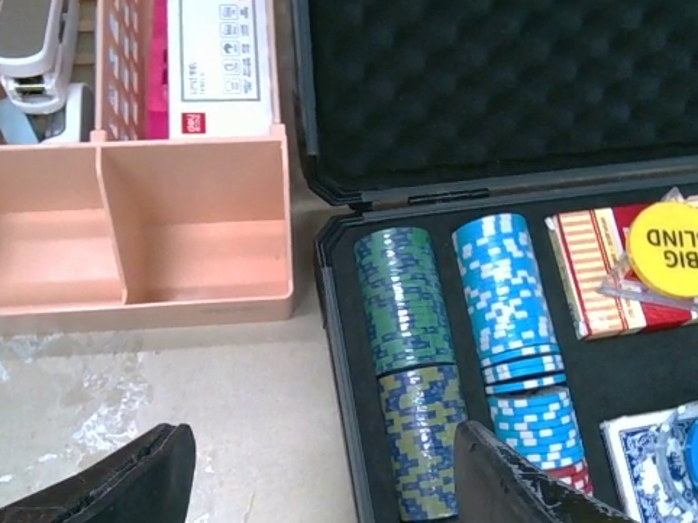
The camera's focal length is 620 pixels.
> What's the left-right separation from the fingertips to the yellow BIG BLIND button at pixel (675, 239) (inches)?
6.5 right
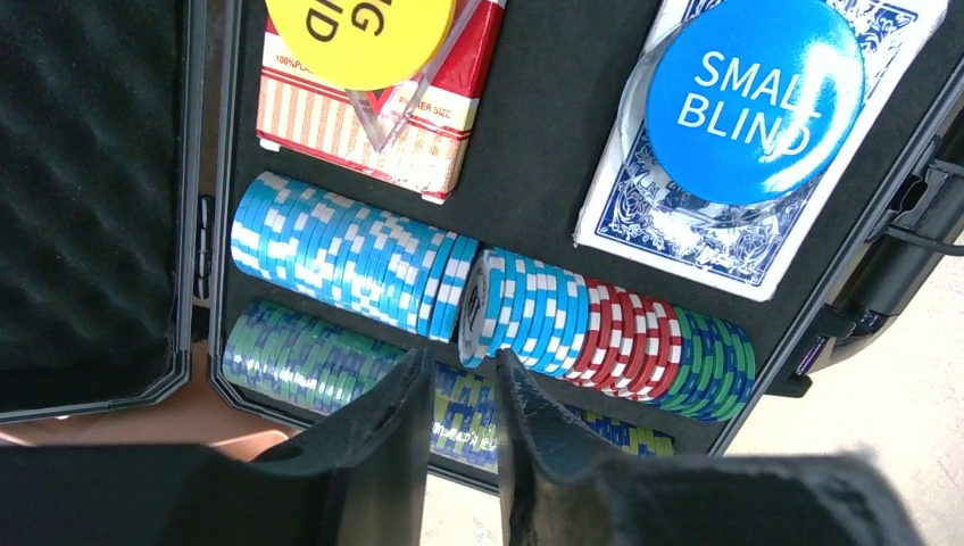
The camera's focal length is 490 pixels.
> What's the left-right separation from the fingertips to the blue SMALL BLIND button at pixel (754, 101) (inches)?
2.8 right
